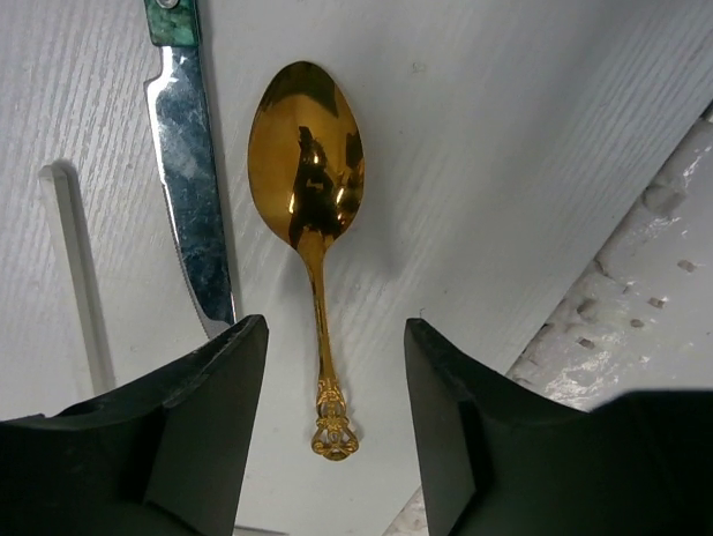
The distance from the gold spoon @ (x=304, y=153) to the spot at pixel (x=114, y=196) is 6.5 centimetres.
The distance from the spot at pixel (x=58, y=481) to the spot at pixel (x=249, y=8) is 12.3 centimetres.
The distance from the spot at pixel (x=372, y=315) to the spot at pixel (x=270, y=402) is 5.9 centimetres.
